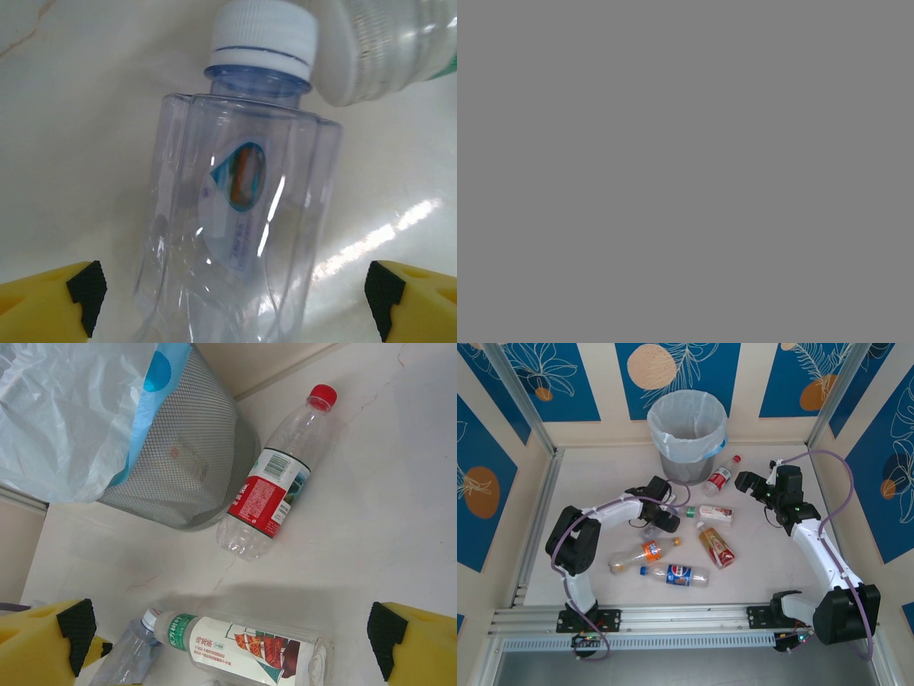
[INFO] offset from gripper axis to the ridged white cap near <264, 33>: Right: 8 mm and up: 73 mm
[INFO] gripper translation to the bottle near <236, 222>: Right: 1 mm, up: 2 mm and forward: 27 mm
[INFO] tool tip to the ridged white cap near <264, 33> along axis: 11 mm
